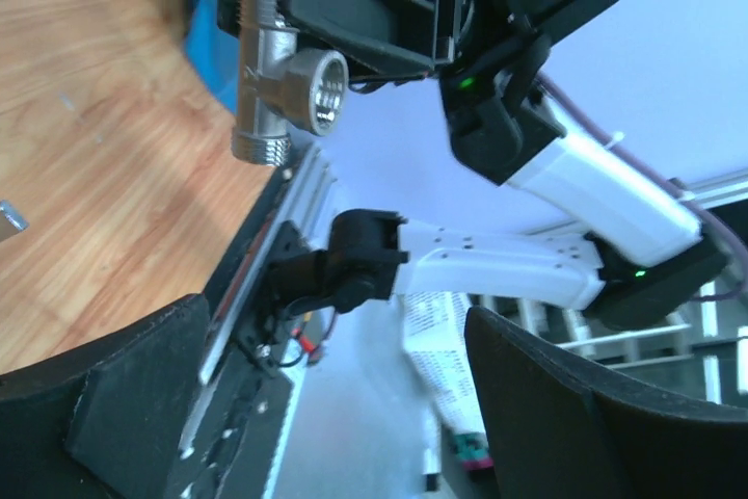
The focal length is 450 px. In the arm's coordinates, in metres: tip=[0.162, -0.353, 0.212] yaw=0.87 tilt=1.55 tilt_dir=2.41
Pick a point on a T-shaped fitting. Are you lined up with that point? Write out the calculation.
T-shaped fitting: at (291, 80)
Where the gripper would land if lowered vertically: (7, 406)
Gap right in the picture ~ -0.055 m, after correcting for the viewing angle (in raw pixels, the point is right of the landing spot)
Gap up in the picture ~ 0.044 m
Picture right, in the arm's axes = (cos(yaw), sin(yaw)) = (cos(0.87), sin(0.87)) = (0.645, 0.764)
Picture up, in the arm's axes = (-sin(yaw), cos(yaw)) = (-0.764, 0.645)
Move = gap right * picture right + gap up * picture up = -0.055 * (0.645, 0.764) + 0.044 * (-0.764, 0.645) = (-0.069, -0.014) m
Goal = tip + move = (0.162, -0.353) + (-0.069, -0.014) = (0.093, -0.367) m
Distance to move = sqrt((-0.069)**2 + (-0.014)**2) = 0.070 m
Lined up (within 0.02 m)? 0.070 >= 0.02, so no
